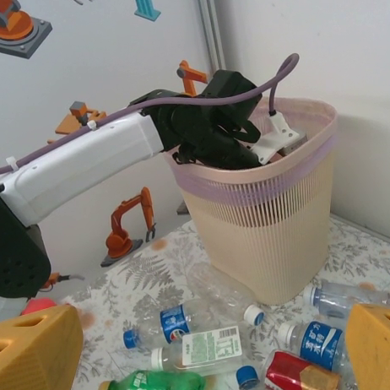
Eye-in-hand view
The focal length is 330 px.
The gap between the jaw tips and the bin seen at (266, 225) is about 40.8 cm.
